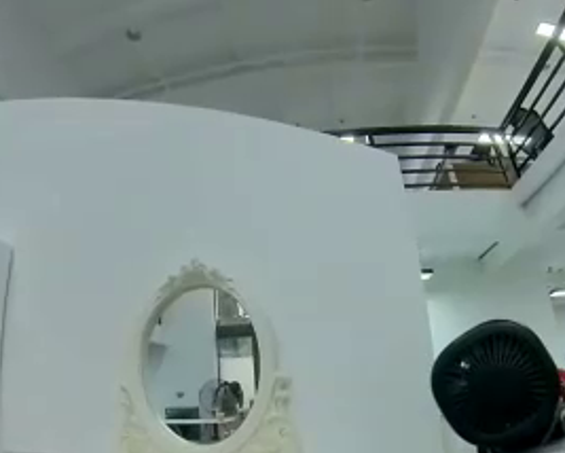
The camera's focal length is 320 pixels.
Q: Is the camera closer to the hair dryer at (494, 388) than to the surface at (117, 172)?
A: yes
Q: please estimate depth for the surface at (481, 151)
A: roughly 322.6 cm
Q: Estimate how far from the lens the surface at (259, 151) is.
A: roughly 140.5 cm
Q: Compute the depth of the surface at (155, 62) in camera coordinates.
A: roughly 442.9 cm
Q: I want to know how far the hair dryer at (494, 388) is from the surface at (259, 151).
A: roughly 134.4 cm
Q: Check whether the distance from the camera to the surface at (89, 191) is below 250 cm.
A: yes
